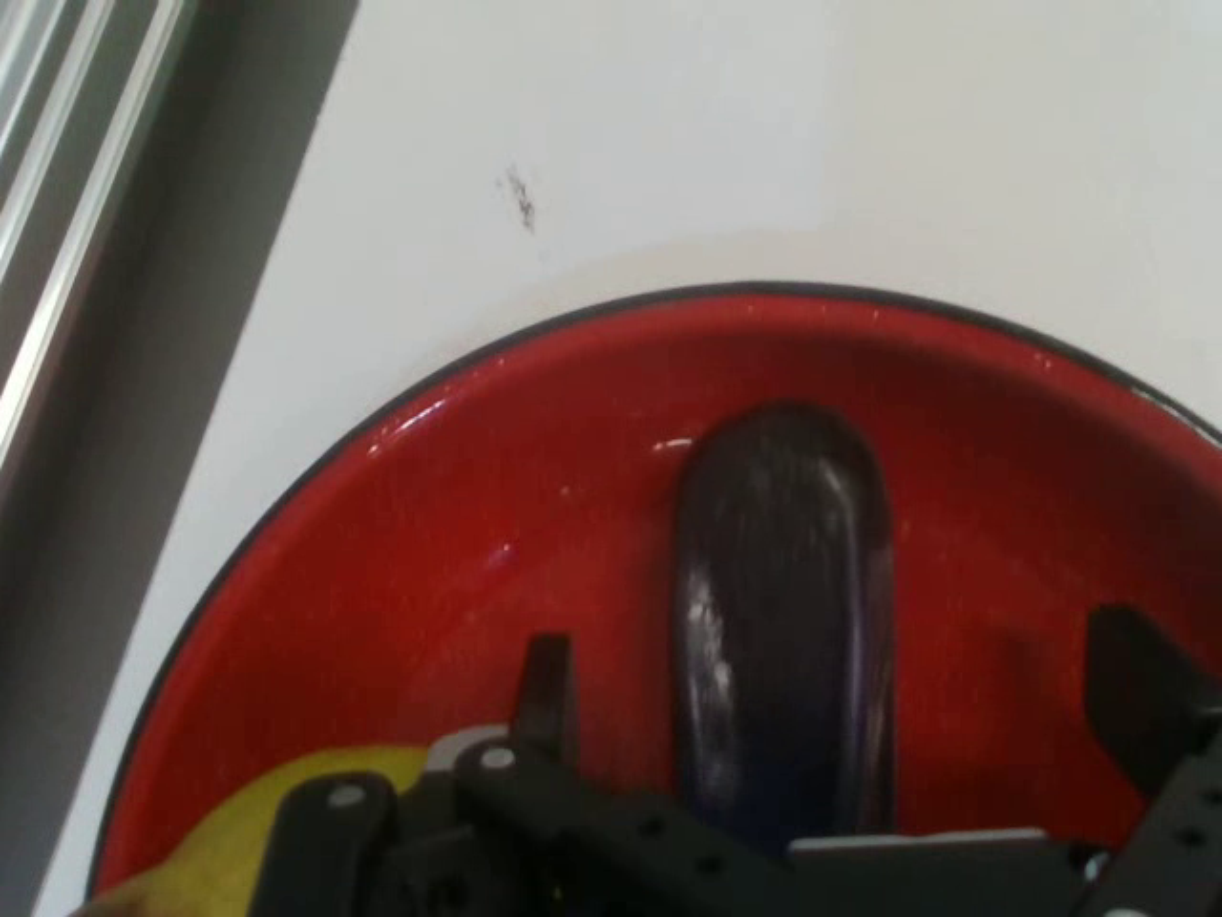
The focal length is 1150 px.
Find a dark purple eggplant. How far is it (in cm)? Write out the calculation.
Location: (783, 595)
Edges: (782, 404), (782, 847)
Size in the image = 847 − 404 = 443 px
Actual size ≈ 8.0 cm
Distance from the camera = focal length × actual size ÷ size in the image = 1150 × 8.0 ÷ 443 = 20.8 cm
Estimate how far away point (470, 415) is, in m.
0.227
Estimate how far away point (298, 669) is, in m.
0.235
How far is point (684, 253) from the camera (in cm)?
25.6
